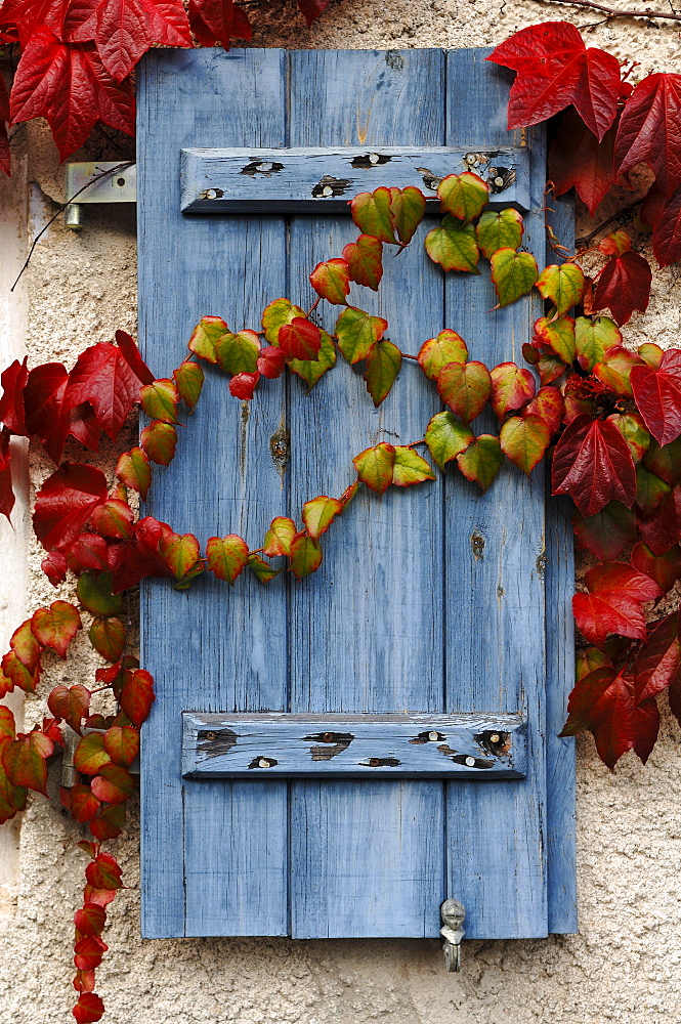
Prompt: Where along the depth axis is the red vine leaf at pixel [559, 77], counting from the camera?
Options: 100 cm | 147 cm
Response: 100 cm

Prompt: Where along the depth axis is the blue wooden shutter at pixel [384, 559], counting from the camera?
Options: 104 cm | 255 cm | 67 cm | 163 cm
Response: 104 cm

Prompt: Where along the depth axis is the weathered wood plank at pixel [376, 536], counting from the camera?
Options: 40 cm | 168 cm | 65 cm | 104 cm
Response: 104 cm

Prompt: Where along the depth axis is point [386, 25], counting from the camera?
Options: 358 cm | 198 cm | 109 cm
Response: 109 cm

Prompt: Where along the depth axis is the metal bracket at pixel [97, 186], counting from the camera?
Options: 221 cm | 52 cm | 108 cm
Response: 108 cm

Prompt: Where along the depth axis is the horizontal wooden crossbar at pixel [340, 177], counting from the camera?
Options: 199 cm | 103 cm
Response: 103 cm

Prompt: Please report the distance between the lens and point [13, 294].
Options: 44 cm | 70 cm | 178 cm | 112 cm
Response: 112 cm

